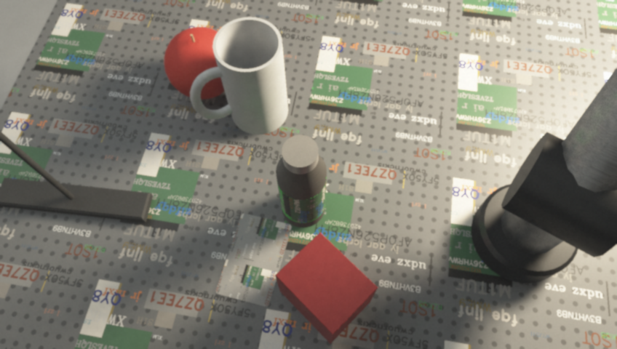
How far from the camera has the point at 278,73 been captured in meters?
0.477

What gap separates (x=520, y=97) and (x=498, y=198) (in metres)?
0.158

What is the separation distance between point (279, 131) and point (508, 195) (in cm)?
25.5

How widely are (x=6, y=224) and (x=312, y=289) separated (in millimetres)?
335

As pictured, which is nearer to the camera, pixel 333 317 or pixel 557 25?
pixel 333 317

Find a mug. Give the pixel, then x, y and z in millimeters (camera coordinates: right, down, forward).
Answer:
[247, 87], at (-58, -83, 472)

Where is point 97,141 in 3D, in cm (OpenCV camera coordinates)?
(-23.6, -3.7, 55.2)

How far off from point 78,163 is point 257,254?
225 mm

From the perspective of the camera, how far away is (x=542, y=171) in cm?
36.8

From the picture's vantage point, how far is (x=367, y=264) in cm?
48.8

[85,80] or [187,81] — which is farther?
[85,80]

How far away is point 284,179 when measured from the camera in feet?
1.388

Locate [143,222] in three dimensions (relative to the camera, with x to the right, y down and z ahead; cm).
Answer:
(-17.0, 4.9, 50.7)

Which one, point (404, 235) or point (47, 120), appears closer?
point (404, 235)

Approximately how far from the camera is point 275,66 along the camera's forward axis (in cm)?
46.4

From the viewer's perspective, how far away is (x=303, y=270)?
42.0 centimetres

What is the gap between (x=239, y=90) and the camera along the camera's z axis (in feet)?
1.571

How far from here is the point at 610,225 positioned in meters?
0.357

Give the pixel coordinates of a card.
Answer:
(254,259)
